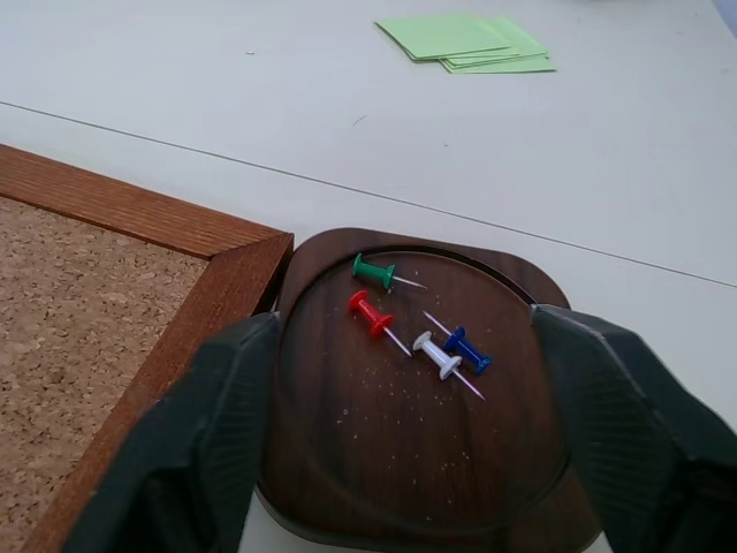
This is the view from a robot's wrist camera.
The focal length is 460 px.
If I'm looking through this camera, how far away is point (583, 378)? Tell me briefly.
Approximately 0.079 meters.
From the camera's point of view, is point (59, 166) more than 0.12 meters away? (yes/no)
Yes
At what distance from the camera does the tray near (347, 460) appear? Tell me briefly.
Close to 0.114 meters.
Of the two, point (74, 491) and point (109, 327), which one is farther back? Answer in a sentence.
Point (109, 327) is the farther one.
Say the depth of point (501, 419). Tell me briefly.
About 0.127 meters from the camera.
dist point (318, 483) to the tray near (347, 460)? Tell me briefly.
Somewhere around 0.009 meters.
Compute the depth of point (556, 52) in camera coordinates. Answer in a sentence.
Point (556, 52) sits about 0.314 meters away.
I need the actual distance from point (59, 166) to point (109, 327), not the on-screen one. Tell me briefly.
0.073 meters
